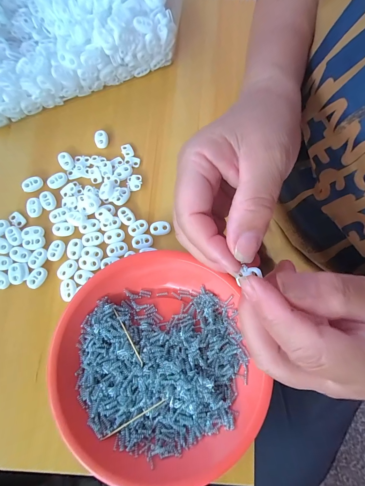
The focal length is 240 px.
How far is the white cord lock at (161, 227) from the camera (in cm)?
25.9
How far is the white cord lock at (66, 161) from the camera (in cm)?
27.5
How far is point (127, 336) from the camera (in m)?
0.224
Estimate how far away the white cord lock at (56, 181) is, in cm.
26.9
